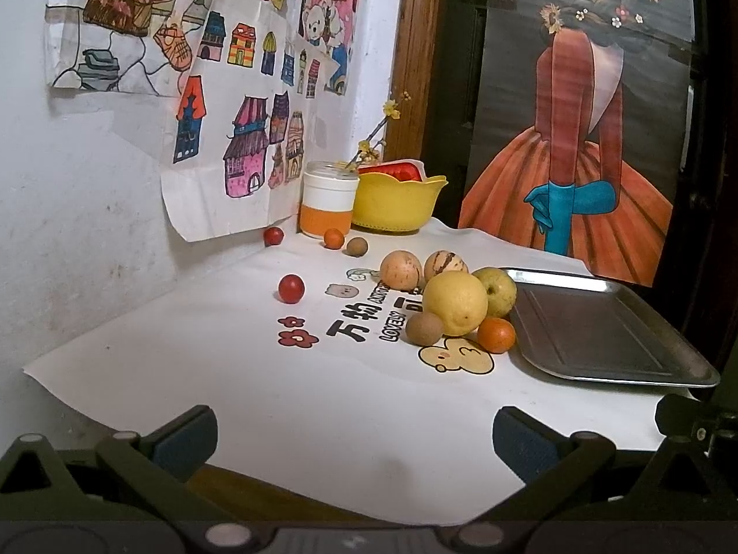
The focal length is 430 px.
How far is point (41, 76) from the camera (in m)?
0.18
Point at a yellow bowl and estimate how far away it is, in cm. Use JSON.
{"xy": [398, 204], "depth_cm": 68.2}
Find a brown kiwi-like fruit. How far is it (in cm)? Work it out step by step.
Position in the image: (422, 327)
Edges: (405, 329), (443, 329)
Size in pixels = 443 - 405 = 38 px
Actual size ≈ 3.1 cm
Depth = focal length * actual size / size in pixels = 430 * 3.1 / 38 = 35.1 cm
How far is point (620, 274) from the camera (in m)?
1.03
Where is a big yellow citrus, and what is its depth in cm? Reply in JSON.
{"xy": [454, 303], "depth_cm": 34.6}
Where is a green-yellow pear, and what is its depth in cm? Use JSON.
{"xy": [497, 290], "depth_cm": 38.1}
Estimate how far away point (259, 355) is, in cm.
29.7
